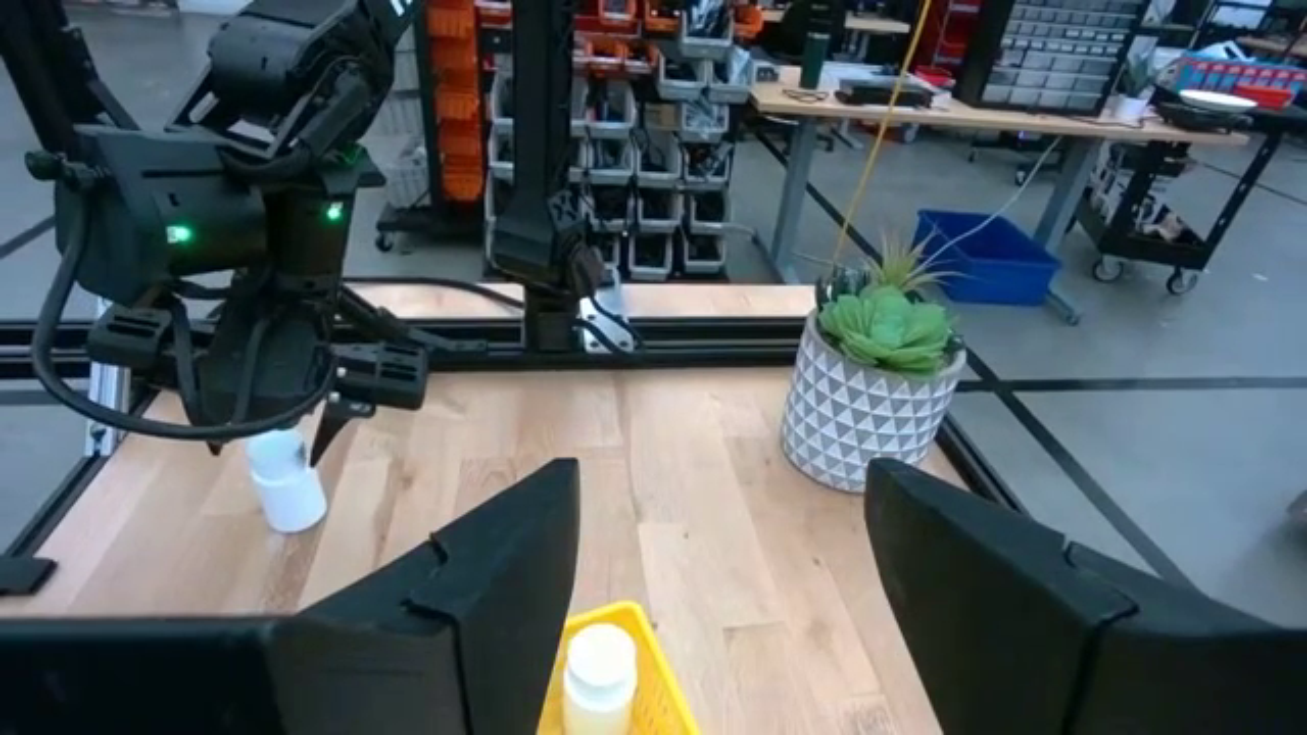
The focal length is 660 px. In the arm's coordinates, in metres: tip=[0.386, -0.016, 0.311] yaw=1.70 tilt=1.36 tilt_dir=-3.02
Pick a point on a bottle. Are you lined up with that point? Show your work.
Bottle: at (601, 680)
Going straight down, the gripper lands: below the image
Error right in the image ~ -0.025 m
Error up in the image ~ 0.111 m
Image right, in the arm's axes = (cos(yaw), sin(yaw)) = (cos(1.70), sin(1.70)) = (-0.129, 0.992)
Image up, in the arm's axes = (-sin(yaw), cos(yaw)) = (-0.992, -0.129)
Move = error right * image right + error up * image up = -0.025 * (-0.129, 0.992) + 0.111 * (-0.992, -0.129) = (-0.107, -0.039) m
Target = tip + move = (0.386, -0.016) + (-0.107, -0.039) = (0.279, -0.055) m
Length of the move = sqrt((-0.107)**2 + (-0.039)**2) = 0.114 m
Lined up (within 0.02 m)? 0.114 >= 0.02, so no
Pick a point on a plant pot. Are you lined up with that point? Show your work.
Plant pot: at (864, 411)
Going straight down, the gripper lands: below the image
Error right in the image ~ 0.161 m
Error up in the image ~ 0.334 m
Image right, in the arm's axes = (cos(yaw), sin(yaw)) = (cos(1.70), sin(1.70)) = (-0.129, 0.992)
Image up, in the arm's axes = (-sin(yaw), cos(yaw)) = (-0.992, -0.129)
Move = error right * image right + error up * image up = 0.161 * (-0.129, 0.992) + 0.334 * (-0.992, -0.129) = (-0.352, 0.117) m
Target = tip + move = (0.386, -0.016) + (-0.352, 0.117) = (0.034, 0.101) m
Length of the move = sqrt((-0.352)**2 + 0.117**2) = 0.371 m
Lined up (within 0.02 m)? 0.371 >= 0.02, so no
